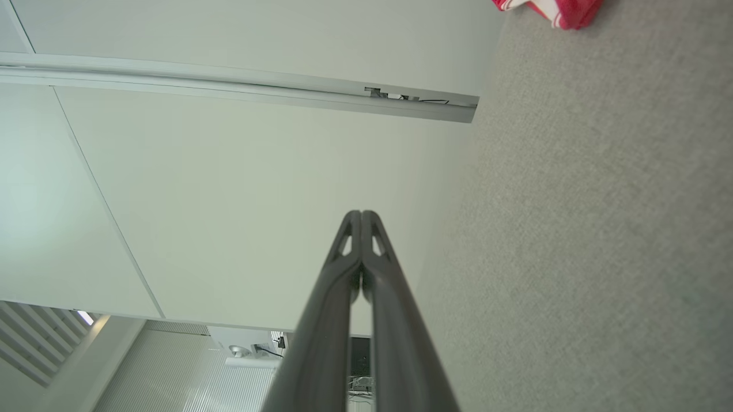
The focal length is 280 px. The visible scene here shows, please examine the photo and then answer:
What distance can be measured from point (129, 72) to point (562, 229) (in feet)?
2.800

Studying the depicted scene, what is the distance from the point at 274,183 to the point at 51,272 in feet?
3.371

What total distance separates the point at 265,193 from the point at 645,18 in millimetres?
794

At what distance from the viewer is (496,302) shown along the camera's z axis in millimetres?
250

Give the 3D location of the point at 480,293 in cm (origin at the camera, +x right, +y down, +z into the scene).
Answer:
(11.3, 8.6, 27.9)

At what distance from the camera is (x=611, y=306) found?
0.143 metres

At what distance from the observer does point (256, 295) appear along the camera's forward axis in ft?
3.558

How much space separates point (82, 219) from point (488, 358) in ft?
3.899

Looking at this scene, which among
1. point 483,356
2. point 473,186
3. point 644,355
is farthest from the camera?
point 473,186

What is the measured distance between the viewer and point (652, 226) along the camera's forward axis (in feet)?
0.415

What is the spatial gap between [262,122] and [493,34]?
54.0cm

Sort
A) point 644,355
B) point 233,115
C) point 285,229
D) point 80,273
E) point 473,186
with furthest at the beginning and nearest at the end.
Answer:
point 80,273, point 285,229, point 233,115, point 473,186, point 644,355

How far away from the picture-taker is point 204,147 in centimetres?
71.8

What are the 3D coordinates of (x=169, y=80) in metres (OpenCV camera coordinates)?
(-0.446, -0.285, 0.622)

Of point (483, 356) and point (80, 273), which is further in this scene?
point (80, 273)

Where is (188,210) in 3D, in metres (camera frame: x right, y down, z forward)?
(-0.534, 0.011, 0.842)

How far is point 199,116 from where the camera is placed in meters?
0.669

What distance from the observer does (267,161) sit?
2.426 feet

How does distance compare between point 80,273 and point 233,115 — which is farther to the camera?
point 80,273

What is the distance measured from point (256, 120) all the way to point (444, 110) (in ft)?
1.460

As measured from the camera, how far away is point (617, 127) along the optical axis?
148mm

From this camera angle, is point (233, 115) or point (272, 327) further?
point (272, 327)

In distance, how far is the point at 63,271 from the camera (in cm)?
101.4
